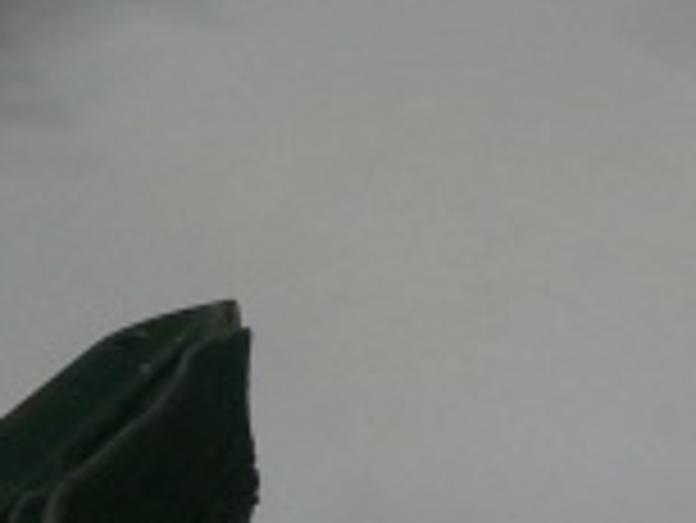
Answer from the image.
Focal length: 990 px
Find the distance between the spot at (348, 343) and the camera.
It's about 9.4 in away.

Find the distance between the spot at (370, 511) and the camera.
It's about 7.7 in away.

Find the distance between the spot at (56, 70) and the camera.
It's about 15.4 in away.

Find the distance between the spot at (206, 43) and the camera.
It's about 15.6 in away.

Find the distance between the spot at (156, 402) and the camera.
It's about 3.1 in away.

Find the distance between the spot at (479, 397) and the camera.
It's about 8.5 in away.

